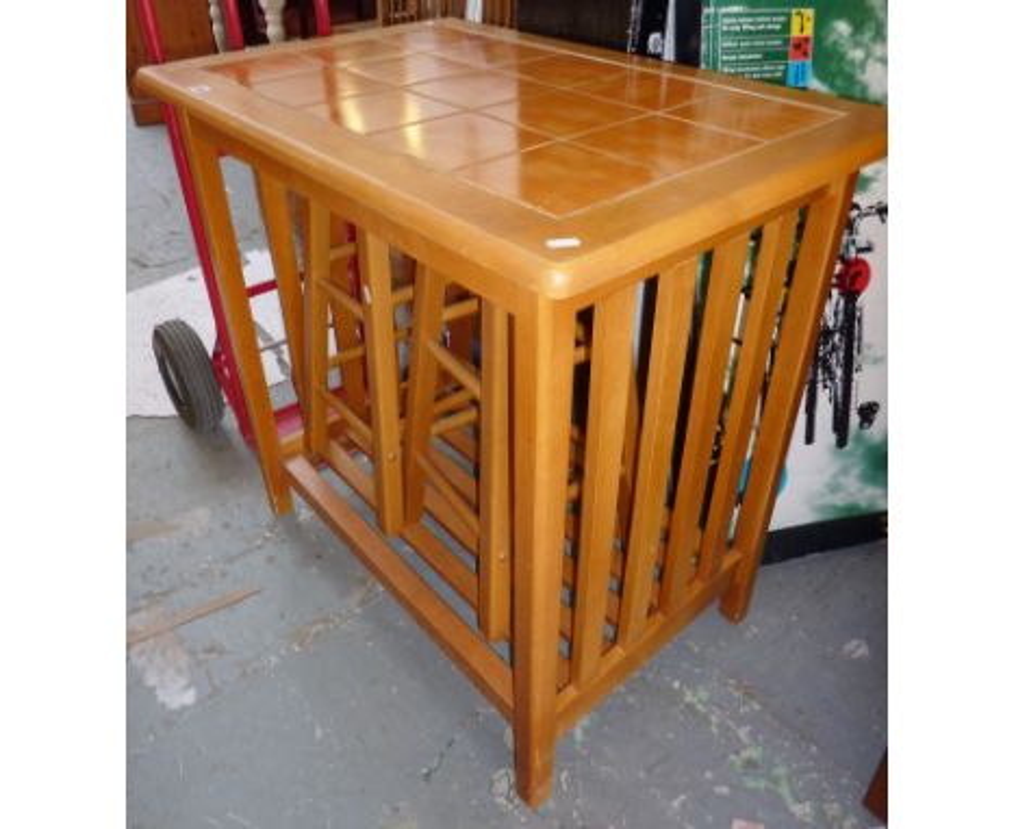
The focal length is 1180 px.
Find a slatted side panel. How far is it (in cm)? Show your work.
Position in the image: (667, 435)
Edge pixels: (580, 691), (737, 235)
Apparent size = sqrt((737 - 580)**2 + (691 - 235)**2) = 482 px
Actual size ~ 75.0 cm
Depth = focal length * actual size / apparent size = 1180 * 75.0 / 482 = 183.6 cm
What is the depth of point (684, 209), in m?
1.457
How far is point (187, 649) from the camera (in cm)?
229.1
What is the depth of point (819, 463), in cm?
228.7
